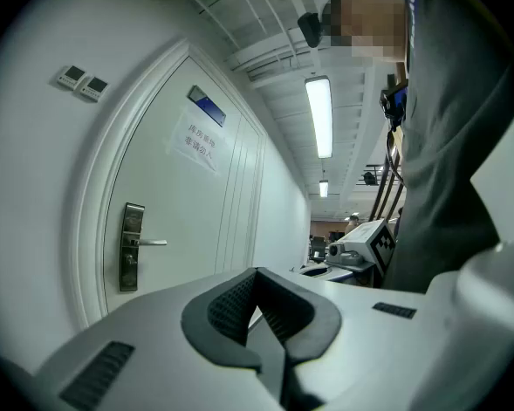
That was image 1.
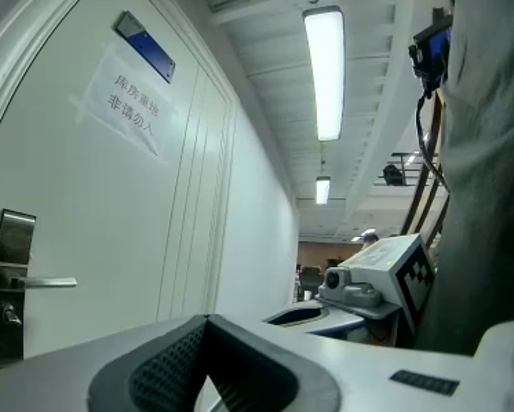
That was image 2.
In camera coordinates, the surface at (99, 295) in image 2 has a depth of 16 inches.
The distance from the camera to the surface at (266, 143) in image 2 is 82 inches.
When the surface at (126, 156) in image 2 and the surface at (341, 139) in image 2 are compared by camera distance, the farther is the surface at (341, 139) in image 2.
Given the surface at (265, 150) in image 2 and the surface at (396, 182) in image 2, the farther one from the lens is the surface at (396, 182) in image 2.
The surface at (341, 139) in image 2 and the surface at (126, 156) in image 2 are 96 inches apart.
